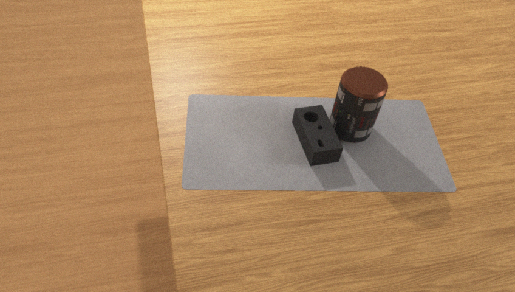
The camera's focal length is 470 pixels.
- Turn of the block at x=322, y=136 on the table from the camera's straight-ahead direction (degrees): 19°
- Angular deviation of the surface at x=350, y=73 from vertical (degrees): 90°
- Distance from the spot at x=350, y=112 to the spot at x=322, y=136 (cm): 5.8cm
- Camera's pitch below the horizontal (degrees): 49°
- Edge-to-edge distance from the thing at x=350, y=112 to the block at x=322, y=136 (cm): 0.9cm
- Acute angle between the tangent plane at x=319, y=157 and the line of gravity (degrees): 0°
